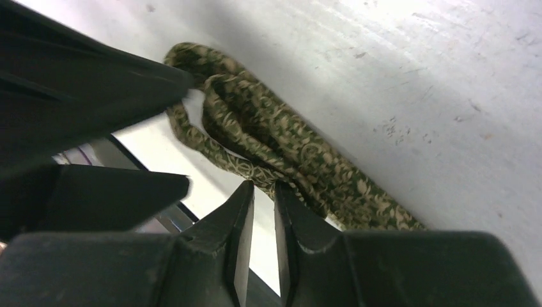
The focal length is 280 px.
[request] How far does the fabric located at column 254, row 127 lie from the point of view of this shot (inches)?
[reply] 5.3
